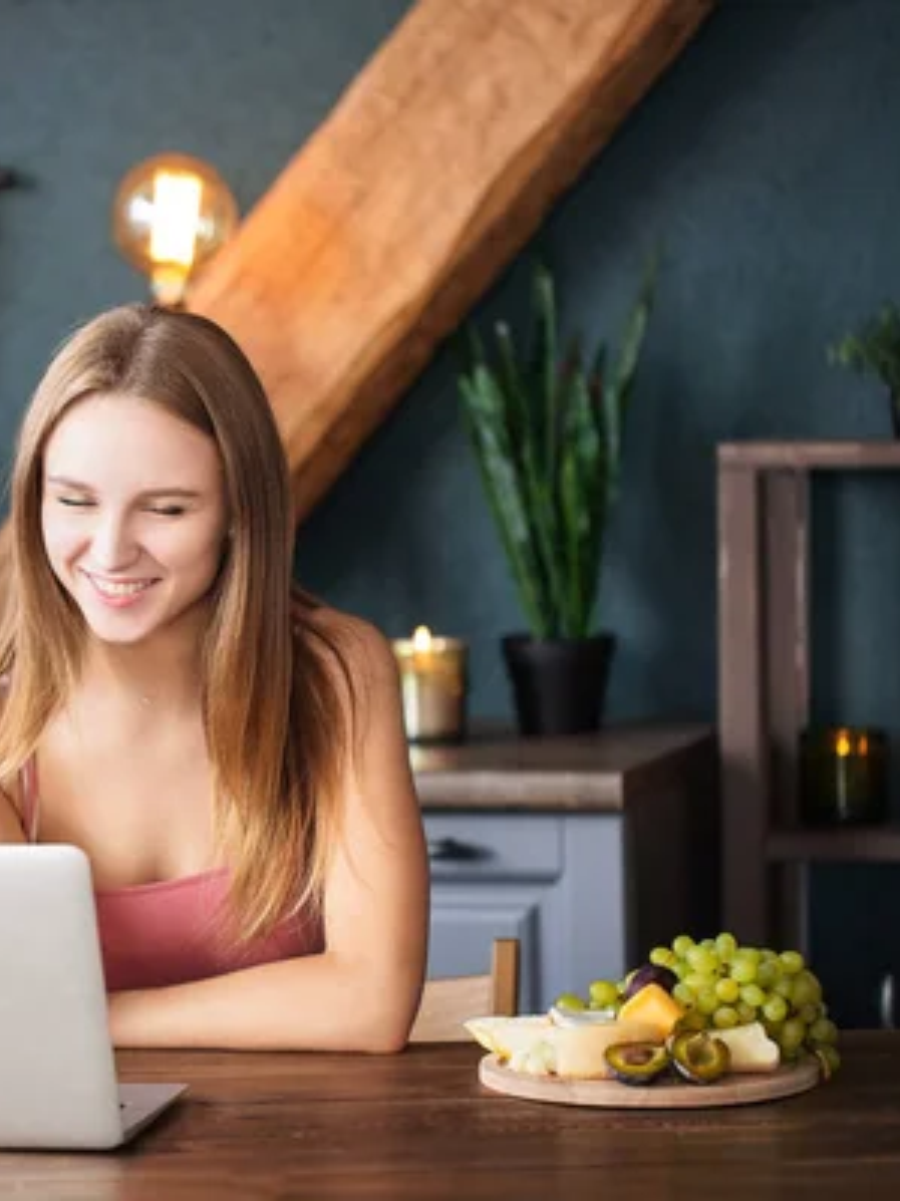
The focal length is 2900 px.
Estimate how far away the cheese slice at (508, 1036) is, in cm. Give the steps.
Edge pixels: (465, 1029), (552, 1027)
Actual size ≈ 6.5 cm
Size in the image = √((552 − 465)² + (1029 − 1027)²) = 87 px
Distance from the camera = focal length × actual size / size in the image = 2900 × 6.5 / 87 = 216.7 cm
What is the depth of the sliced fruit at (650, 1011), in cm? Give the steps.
Edge pixels: (633, 1039), (674, 997)
Actual size ≈ 4.3 cm
Size in the image = √((674 − 633)² + (1039 − 997)²) = 59 px
Distance from the camera = focal length × actual size / size in the image = 2900 × 4.3 / 59 = 211.4 cm
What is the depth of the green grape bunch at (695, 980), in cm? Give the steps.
Edge pixels: (562, 996), (839, 1066)
Actual size ≈ 21.1 cm
Size in the image = √((839 − 562)² + (1066 − 996)²) = 286 px
Distance from the camera = focal length × actual size / size in the image = 2900 × 21.1 / 286 = 214.0 cm
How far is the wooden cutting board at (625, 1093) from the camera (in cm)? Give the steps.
Edge pixels: (478, 1080), (819, 1085)
Actual size ≈ 24.5 cm
Size in the image = √((819 − 478)² + (1085 − 1080)²) = 341 px
Distance from the camera = focal length × actual size / size in the image = 2900 × 24.5 / 341 = 208.4 cm
